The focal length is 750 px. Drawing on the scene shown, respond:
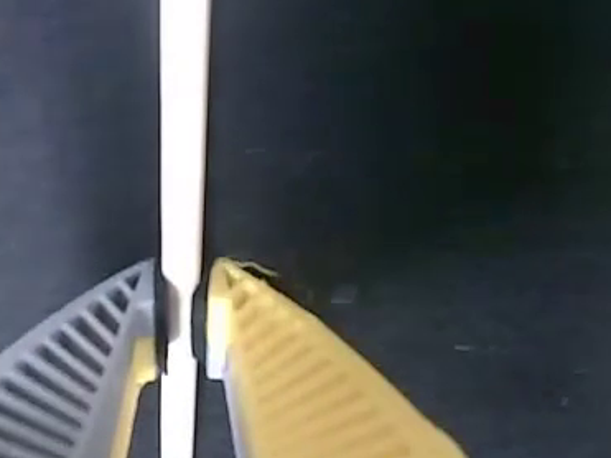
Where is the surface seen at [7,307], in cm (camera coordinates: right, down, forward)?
(-5.0, 1.3, 12.3)

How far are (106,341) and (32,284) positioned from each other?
0.082ft

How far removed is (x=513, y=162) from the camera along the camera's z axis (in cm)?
11.5

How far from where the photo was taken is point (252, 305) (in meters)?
0.114

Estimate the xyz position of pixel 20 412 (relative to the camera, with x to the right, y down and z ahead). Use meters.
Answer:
(-0.036, 0.023, 0.092)

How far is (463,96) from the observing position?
10.7cm

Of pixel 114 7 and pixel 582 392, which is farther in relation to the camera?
pixel 582 392

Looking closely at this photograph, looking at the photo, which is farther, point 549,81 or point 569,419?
point 569,419

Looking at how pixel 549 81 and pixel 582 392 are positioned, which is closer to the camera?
pixel 549 81

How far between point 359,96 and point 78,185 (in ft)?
0.145

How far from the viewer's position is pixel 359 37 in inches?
3.91

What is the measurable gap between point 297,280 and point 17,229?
1.80 inches

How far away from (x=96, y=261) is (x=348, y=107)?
4.8cm

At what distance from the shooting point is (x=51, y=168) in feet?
0.355

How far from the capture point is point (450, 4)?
98 millimetres

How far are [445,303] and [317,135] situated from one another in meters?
0.040

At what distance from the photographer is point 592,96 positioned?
4.29 inches

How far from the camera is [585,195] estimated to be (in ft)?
0.392

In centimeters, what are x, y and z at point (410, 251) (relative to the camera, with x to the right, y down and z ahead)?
(1.6, 0.3, 12.3)

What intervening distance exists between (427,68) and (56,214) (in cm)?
6.0

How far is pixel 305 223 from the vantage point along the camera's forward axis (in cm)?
11.7
